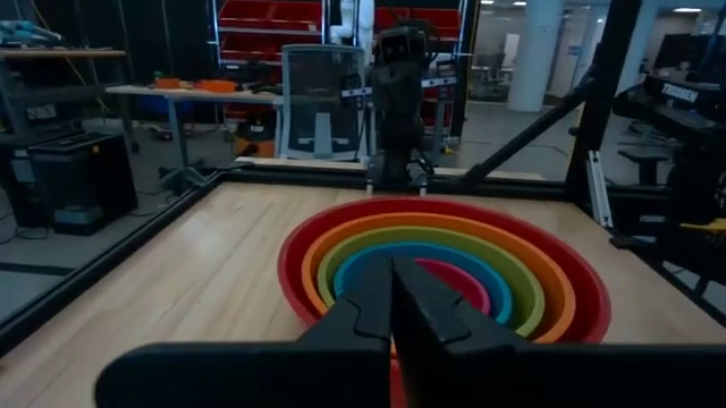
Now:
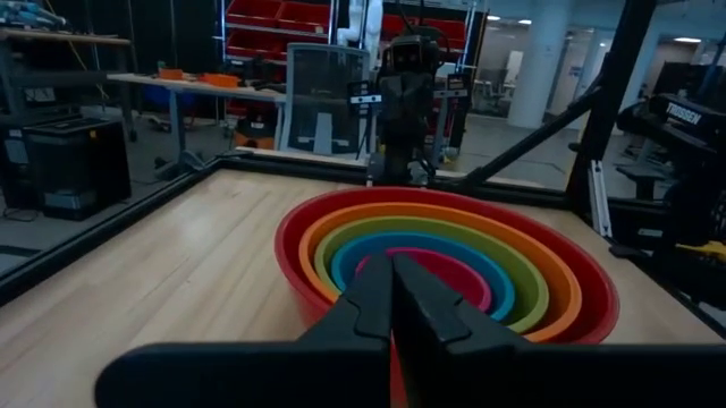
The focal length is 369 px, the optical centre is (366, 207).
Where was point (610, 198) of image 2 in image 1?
[610, 187]
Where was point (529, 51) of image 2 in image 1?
[525, 33]
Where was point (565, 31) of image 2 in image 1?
[561, 10]
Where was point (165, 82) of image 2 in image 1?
[162, 91]
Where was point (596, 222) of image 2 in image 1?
[596, 213]
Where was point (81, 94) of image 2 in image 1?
[81, 108]
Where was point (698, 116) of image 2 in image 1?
[695, 93]
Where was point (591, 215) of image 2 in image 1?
[591, 207]
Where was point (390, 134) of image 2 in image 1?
[388, 137]
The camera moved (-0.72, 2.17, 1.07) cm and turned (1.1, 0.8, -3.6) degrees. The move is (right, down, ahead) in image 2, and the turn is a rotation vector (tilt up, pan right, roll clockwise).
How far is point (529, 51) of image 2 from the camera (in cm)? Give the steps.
In image 1: (525, 33)
Lens distortion: small
Without the rotation = (525, 33) rotated by (-1.1, -0.8, 3.6) degrees = (528, 53)
Disparity in y = 53 - 51 = 2 px, too small to triangulate
Depth: about 440.0 cm
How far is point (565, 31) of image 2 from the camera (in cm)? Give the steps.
In image 1: (561, 10)
Lens distortion: small
Without the rotation = (561, 10) rotated by (-1.1, -0.8, 3.6) degrees = (564, 33)
Disparity in y = 33 - 31 = 2 px, too small to triangulate
Depth: about 429.4 cm
